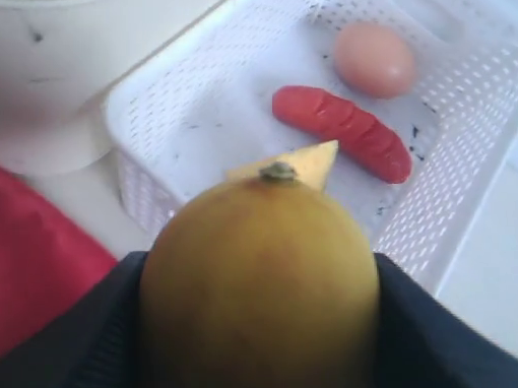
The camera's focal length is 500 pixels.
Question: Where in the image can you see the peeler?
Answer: Not in view.

